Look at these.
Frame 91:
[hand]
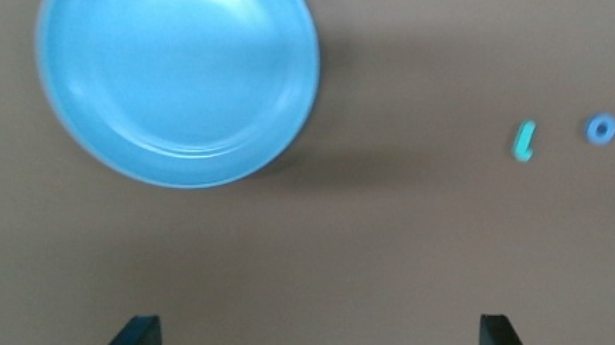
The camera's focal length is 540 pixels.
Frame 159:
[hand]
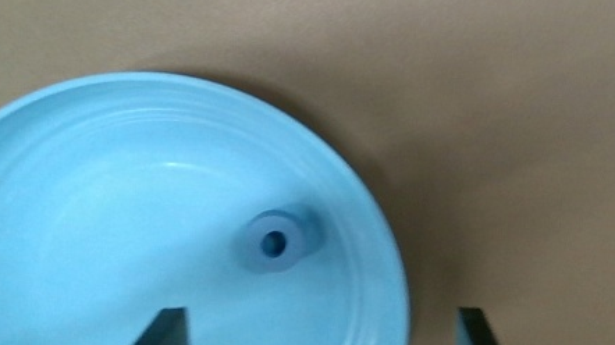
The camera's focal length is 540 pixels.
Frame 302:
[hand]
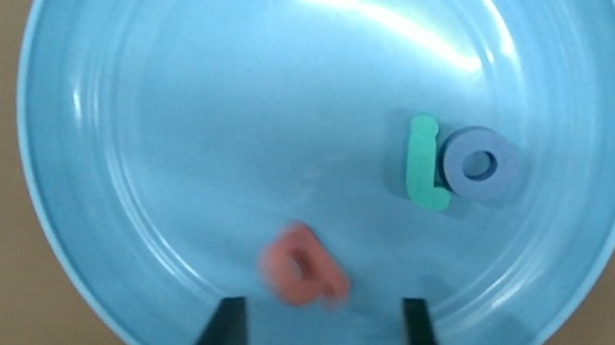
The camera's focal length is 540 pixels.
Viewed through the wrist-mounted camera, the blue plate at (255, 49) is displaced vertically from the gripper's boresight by 9 cm up.
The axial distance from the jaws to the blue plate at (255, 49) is 3 cm.
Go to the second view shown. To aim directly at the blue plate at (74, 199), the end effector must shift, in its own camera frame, up.
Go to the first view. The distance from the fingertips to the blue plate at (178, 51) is 30 cm.
